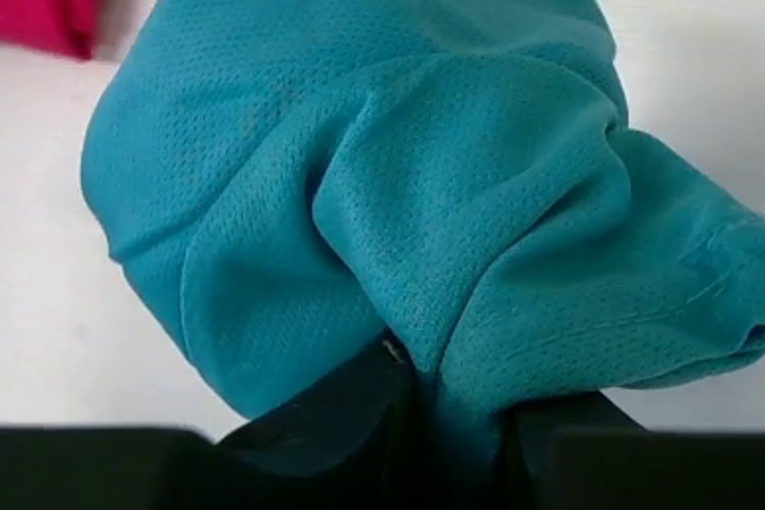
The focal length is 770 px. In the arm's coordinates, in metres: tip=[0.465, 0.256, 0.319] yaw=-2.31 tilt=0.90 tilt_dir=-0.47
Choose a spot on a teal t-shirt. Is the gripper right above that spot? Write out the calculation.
Teal t-shirt: at (408, 182)
Where the gripper would land: (655, 218)
Gap right in the image: about 0.007 m (measured parallel to the ground, though from here the point appears left of the landing spot)
Gap up in the image: about 0.021 m
Image right, in the arm's axes = (cos(yaw), sin(yaw)) = (cos(-2.31), sin(-2.31)) = (-0.674, -0.739)
Image up, in the arm's axes = (-sin(yaw), cos(yaw)) = (0.739, -0.674)
Move = gap right * image right + gap up * image up = 0.007 * (-0.674, -0.739) + 0.021 * (0.739, -0.674) = (0.011, -0.019) m
Target = tip + move = (0.465, 0.256) + (0.011, -0.019) = (0.476, 0.237) m
Length of the move = sqrt(0.011^2 + (-0.019)^2) = 0.022 m
Lined up (within 0.02 m)? 0.022 >= 0.02, so no
